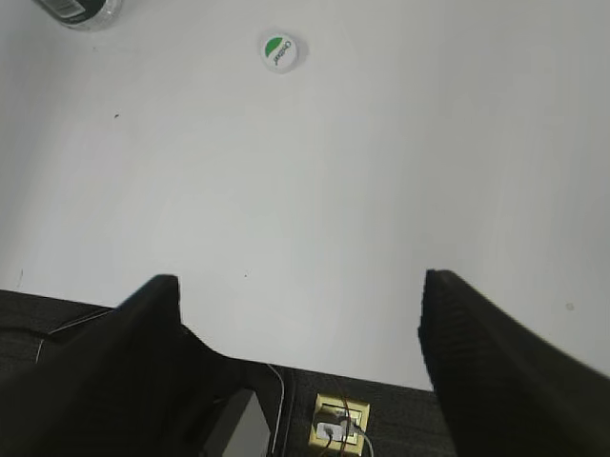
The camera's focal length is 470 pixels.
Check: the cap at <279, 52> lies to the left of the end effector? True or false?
True.

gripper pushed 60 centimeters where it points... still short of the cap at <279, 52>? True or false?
False.

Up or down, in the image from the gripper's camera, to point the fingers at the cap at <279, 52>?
Up.

